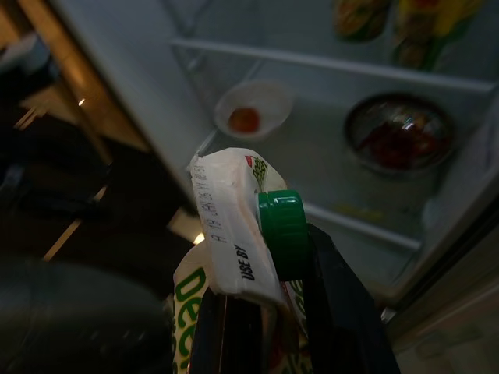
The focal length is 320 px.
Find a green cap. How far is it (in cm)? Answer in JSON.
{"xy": [281, 217], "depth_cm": 8.5}
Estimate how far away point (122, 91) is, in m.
0.47
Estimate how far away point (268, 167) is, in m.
0.12
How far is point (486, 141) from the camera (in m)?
0.32
